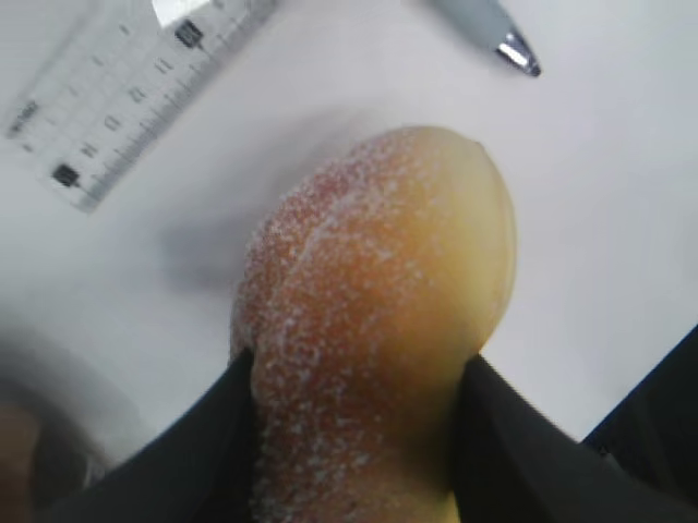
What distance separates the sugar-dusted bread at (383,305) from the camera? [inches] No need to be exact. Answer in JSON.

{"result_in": 3}

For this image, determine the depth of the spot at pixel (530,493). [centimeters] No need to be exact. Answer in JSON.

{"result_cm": 7}

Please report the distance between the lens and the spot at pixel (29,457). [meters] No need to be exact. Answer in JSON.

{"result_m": 0.14}

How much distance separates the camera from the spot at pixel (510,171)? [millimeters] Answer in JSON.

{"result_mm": 138}

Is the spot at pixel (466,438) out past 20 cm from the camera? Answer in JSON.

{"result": false}

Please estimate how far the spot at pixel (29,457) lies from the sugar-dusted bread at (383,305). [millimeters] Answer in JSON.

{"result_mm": 111}

